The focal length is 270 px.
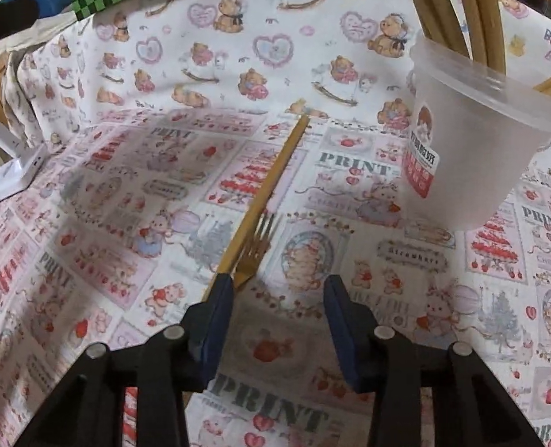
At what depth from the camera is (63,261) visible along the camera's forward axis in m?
0.155

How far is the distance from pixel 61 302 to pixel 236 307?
12.5 cm

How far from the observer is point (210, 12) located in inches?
6.81

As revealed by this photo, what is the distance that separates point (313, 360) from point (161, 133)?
23.9cm

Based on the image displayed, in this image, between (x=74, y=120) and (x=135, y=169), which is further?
(x=74, y=120)

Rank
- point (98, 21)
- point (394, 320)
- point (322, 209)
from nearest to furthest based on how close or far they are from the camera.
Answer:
point (394, 320) < point (322, 209) < point (98, 21)

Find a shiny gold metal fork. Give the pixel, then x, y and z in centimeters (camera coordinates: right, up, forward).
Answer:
(255, 249), at (-1.1, -1.5, 15.1)

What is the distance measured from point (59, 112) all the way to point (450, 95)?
21.40 inches

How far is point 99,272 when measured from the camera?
14.8 cm

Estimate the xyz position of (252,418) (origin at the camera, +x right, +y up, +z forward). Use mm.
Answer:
(-10, -86, 96)

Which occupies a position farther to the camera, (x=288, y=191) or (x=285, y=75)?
(x=285, y=75)

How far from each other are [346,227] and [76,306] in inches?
7.02

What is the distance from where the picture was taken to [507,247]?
131 millimetres

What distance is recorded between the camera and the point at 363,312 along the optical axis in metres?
0.089

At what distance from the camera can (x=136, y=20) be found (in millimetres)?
185

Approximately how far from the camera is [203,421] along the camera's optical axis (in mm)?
96

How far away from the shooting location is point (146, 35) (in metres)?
0.199

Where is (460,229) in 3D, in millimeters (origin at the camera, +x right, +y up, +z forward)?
(118, -5, 144)
